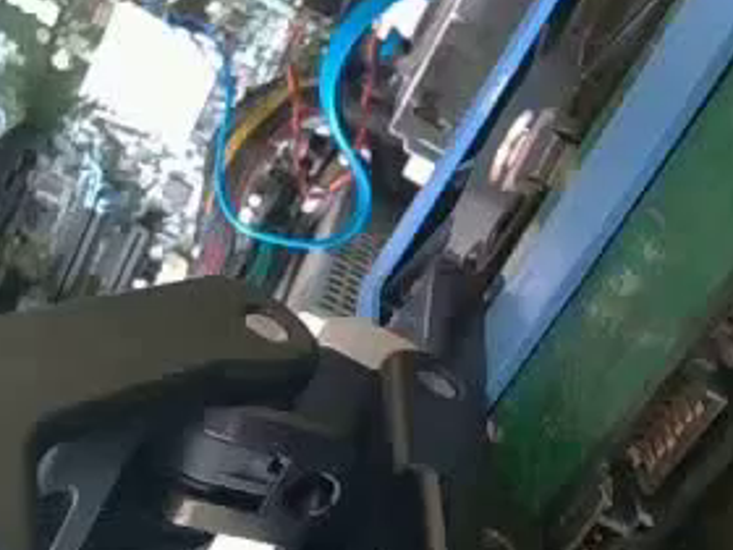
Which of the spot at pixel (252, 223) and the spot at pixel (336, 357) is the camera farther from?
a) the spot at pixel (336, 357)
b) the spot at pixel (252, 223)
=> b
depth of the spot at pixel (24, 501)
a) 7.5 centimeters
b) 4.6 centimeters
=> a
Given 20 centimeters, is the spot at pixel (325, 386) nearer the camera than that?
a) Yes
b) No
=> a
